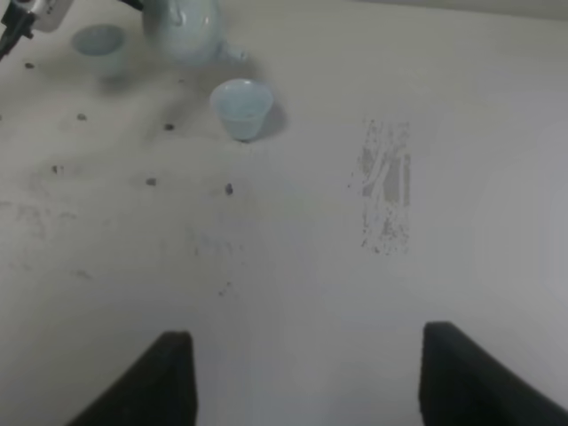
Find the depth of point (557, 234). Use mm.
About 462 mm
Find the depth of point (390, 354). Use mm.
About 393 mm
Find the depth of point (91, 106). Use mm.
About 570 mm
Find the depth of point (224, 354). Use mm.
About 393 mm
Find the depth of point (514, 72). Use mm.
About 607 mm
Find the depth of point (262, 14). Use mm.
About 685 mm
